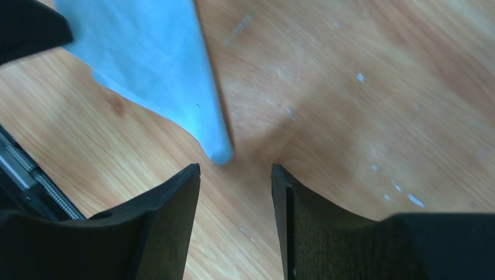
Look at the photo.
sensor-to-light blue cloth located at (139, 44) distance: 15.1 centimeters
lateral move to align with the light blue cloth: left 5.8 centimeters
